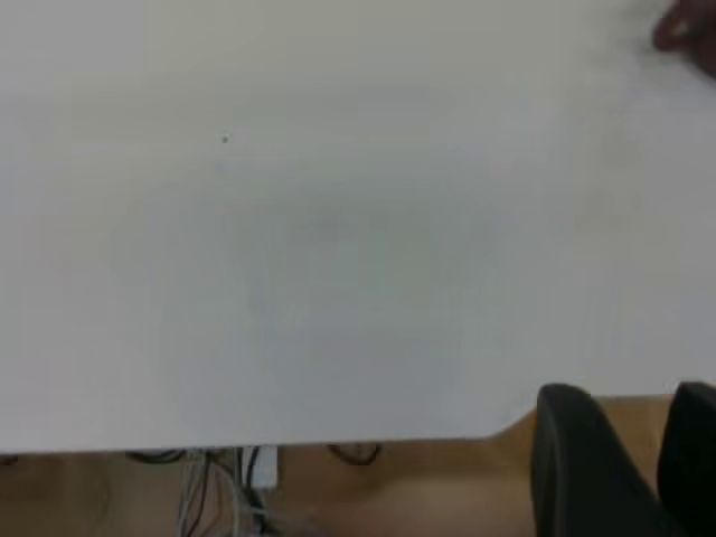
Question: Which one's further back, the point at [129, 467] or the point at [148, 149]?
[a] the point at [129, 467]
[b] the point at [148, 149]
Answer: a

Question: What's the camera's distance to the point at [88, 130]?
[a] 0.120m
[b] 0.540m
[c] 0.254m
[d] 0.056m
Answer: b

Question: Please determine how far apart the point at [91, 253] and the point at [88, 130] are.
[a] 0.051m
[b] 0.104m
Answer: b

